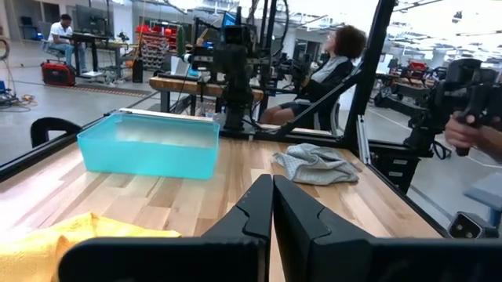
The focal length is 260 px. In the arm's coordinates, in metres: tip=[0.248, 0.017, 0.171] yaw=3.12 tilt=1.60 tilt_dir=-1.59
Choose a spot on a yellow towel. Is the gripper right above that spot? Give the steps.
Yellow towel: at (30, 255)
Spot straight below the gripper: below the picture
Error right in the picture: about -0.204 m
Error up in the picture: about 0.095 m
Picture right, in the arm's axes = (cos(yaw), sin(yaw)) = (cos(3.12), sin(3.12)) = (-1.000, 0.022)
Picture up, in the arm's axes = (-sin(yaw), cos(yaw)) = (-0.022, -1.000)
Move = error right * picture right + error up * picture up = -0.204 * (-1.000, 0.022) + 0.095 * (-0.022, -1.000) = (0.202, -0.099) m
New position = tip + move = (0.248, 0.017) + (0.202, -0.099) = (0.450, -0.082) m
Distance to move = sqrt(0.202^2 + (-0.099)^2) = 0.225 m
Lined up (within 0.02 m)? 0.225 >= 0.02, so no
